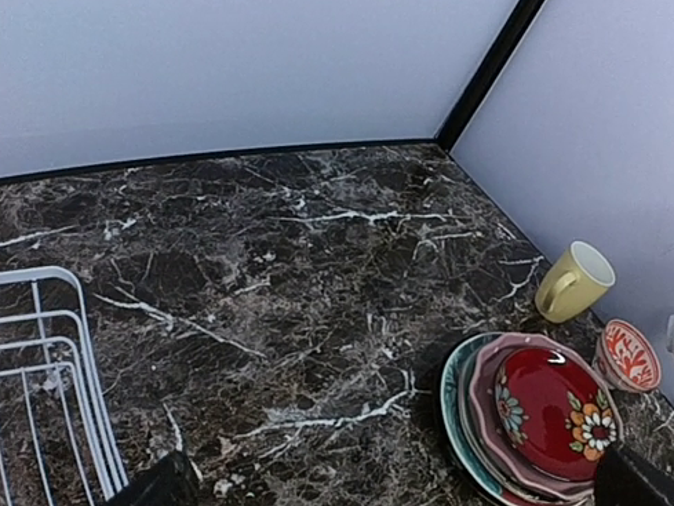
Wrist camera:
Input: Which vertical rule-of-thirds line is the dish rack at pixel (37, 455) nearer to: right or left?
Output: left
Input: Is more or less of the plate at pixel (467, 348) found on the photo's right half than on its left half?
Output: more
Input: Would turning the camera left reduce the error in centring the dish rack at pixel (37, 455)?
Output: yes
Input: To protect a centred gripper from the plate at pixel (467, 348), on which side should a bumper pad go, right or left?
Output: right
